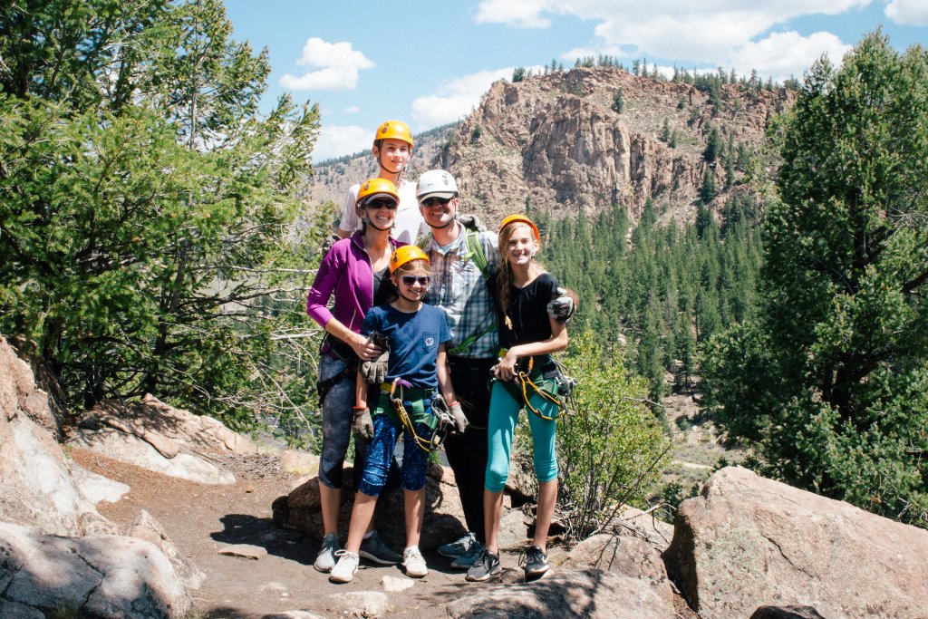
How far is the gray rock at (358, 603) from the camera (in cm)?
364.5
